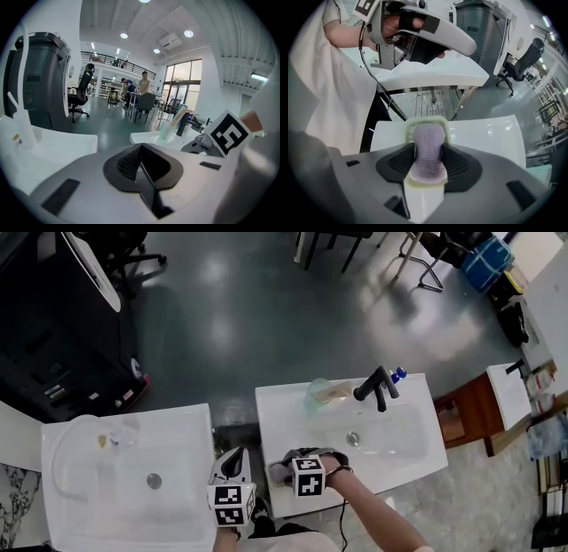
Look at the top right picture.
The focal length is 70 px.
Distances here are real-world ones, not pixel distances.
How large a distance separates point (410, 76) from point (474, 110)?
2.532 feet

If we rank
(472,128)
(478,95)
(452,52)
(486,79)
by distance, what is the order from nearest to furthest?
(472,128) → (486,79) → (452,52) → (478,95)

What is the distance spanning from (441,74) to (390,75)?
182 millimetres

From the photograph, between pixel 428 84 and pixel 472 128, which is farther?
pixel 428 84

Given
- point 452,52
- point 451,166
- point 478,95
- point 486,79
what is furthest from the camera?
point 478,95

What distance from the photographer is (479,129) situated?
4.46 inches

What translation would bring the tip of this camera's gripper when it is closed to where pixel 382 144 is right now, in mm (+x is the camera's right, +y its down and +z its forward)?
(-84, 15, 5)

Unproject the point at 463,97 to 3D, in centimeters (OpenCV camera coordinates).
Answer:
(20.2, -7.3, 33.7)

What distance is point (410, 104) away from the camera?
0.897 meters

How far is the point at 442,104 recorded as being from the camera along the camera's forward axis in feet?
2.614

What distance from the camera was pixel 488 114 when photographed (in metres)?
0.622

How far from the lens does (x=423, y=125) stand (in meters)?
0.099

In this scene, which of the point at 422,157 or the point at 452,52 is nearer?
the point at 422,157

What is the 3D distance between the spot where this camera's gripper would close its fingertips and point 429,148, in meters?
0.023

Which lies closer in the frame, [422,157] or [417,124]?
[422,157]

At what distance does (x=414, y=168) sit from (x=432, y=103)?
2.472 feet

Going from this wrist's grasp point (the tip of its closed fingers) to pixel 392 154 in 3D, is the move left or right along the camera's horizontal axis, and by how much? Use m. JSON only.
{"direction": "left", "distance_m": 0.029}

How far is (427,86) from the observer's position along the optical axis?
0.225 m

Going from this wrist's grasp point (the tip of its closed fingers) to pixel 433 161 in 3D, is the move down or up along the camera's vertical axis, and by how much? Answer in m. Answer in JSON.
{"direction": "down", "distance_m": 0.019}

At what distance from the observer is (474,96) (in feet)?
2.489

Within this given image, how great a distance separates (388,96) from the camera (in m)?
0.307

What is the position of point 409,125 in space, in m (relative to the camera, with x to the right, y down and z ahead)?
(-0.034, 0.026, 0.117)

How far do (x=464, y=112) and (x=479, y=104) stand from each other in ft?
0.810

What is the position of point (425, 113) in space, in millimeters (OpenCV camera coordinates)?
(-22, 32, 786)

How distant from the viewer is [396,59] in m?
0.089

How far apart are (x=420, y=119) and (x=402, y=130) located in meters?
0.046

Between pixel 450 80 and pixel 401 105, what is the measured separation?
85.4 centimetres
